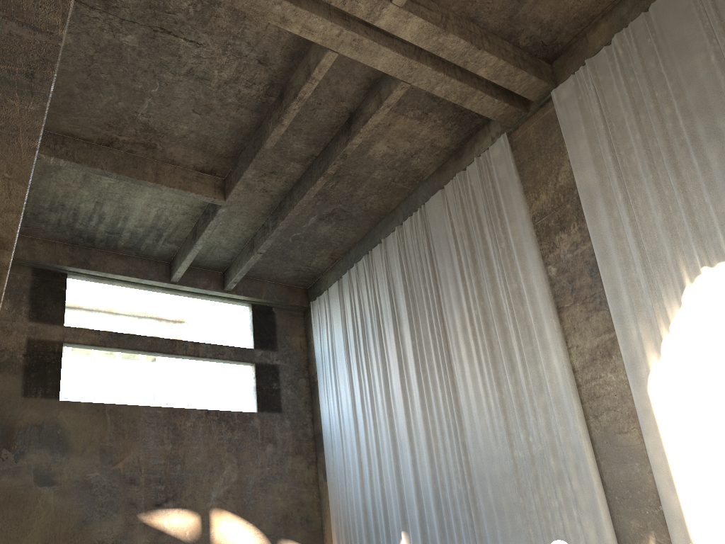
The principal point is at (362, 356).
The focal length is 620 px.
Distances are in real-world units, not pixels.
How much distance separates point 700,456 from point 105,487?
11.4 metres

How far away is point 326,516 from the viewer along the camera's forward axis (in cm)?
1587

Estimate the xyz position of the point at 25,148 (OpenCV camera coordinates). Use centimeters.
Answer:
(-215, -132, 397)

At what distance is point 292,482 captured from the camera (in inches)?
629

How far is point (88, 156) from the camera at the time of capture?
11508 millimetres

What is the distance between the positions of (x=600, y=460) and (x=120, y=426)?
10220 mm

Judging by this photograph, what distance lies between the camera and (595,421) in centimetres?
957

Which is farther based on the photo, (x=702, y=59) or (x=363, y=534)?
(x=363, y=534)

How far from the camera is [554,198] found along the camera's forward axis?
1071 cm

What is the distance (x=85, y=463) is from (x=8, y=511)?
5.56 ft

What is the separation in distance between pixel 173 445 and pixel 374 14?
33.1ft

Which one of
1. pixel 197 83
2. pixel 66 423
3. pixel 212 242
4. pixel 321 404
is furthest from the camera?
pixel 321 404

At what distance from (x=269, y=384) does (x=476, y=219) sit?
7383 millimetres

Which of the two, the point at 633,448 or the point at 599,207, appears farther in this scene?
the point at 599,207

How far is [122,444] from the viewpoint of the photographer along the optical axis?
1399 cm

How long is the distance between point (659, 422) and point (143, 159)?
404 inches

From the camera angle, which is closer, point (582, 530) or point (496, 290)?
point (582, 530)

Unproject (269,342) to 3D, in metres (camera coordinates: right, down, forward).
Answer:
(-2.56, -0.38, 17.10)

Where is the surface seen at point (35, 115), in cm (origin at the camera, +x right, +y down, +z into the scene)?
(-196, -144, 372)

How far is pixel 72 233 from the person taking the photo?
14.2 metres

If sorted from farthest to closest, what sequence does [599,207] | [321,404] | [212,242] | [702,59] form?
[321,404]
[212,242]
[599,207]
[702,59]

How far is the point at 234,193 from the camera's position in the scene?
1265 cm

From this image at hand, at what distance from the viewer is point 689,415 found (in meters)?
8.18
